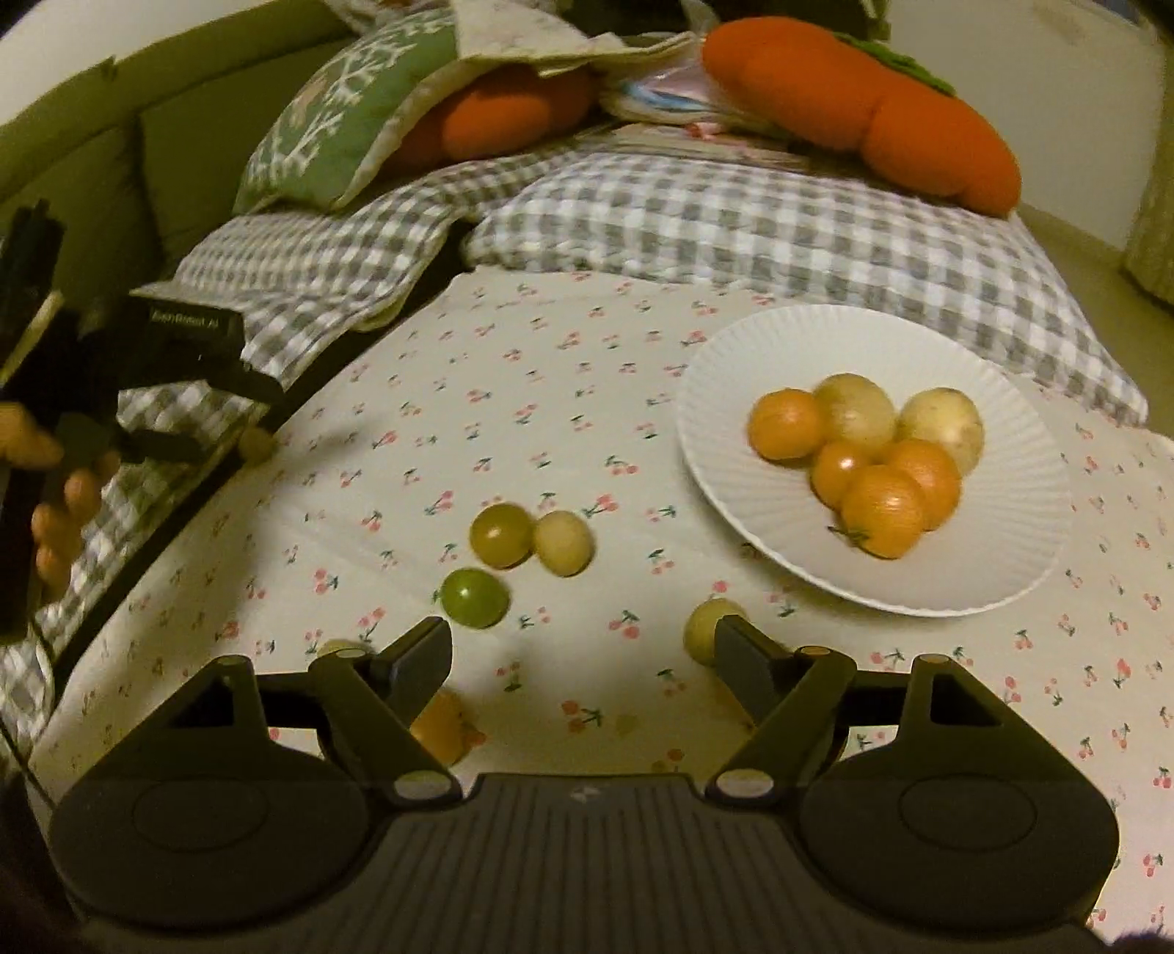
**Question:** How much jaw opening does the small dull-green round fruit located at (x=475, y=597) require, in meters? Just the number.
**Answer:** 0.031

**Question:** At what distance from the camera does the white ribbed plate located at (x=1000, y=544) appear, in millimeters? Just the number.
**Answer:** 196

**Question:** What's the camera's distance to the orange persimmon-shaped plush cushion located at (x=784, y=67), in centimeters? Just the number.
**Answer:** 35.1

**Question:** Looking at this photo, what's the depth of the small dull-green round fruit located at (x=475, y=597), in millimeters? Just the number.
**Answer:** 229

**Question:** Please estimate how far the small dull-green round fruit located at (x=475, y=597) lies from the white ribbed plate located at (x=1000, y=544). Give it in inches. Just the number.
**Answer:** 9.5

